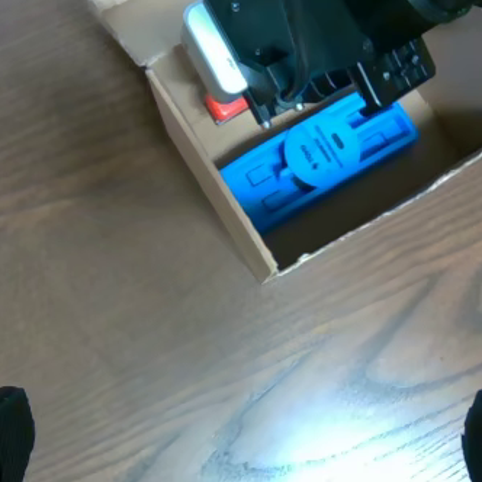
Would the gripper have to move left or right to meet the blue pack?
right
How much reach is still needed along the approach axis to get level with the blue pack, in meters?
0.253
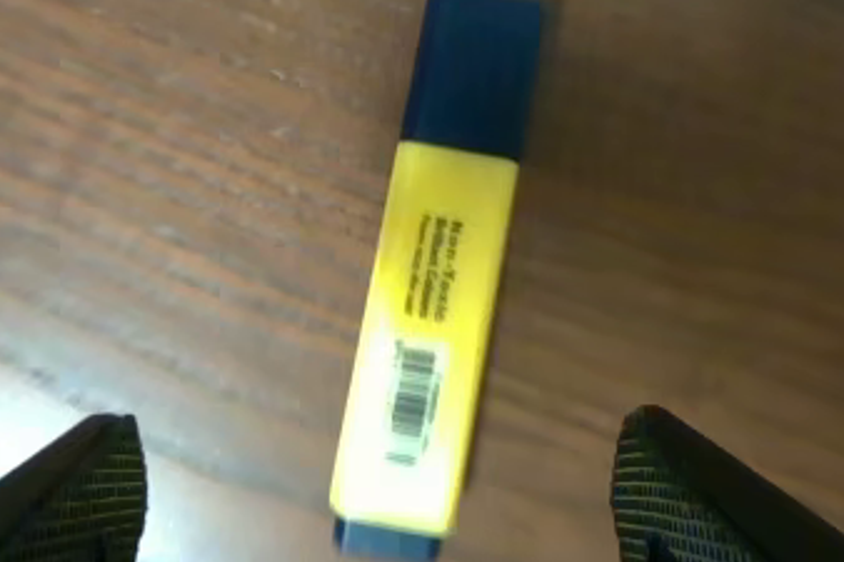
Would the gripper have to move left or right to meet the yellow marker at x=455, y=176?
right
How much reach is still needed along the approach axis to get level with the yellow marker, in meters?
0.074
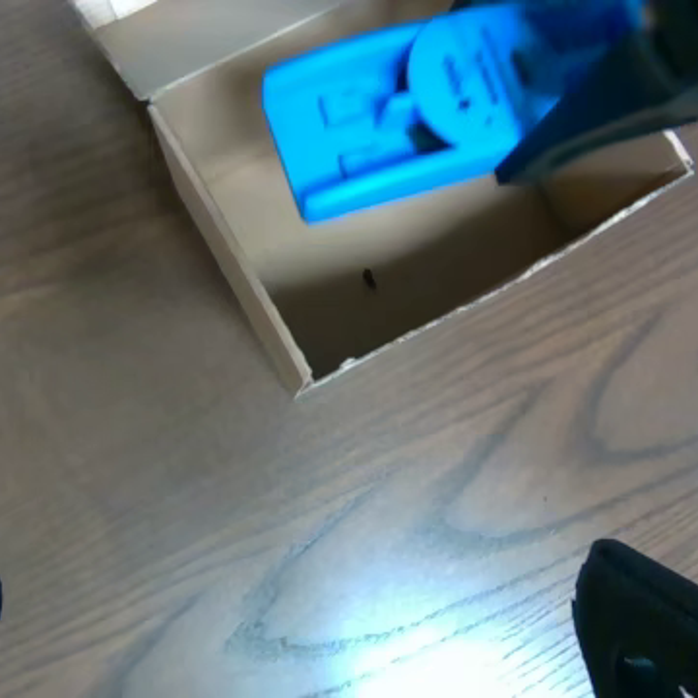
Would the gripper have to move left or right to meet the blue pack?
right
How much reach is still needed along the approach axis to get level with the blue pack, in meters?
0.152
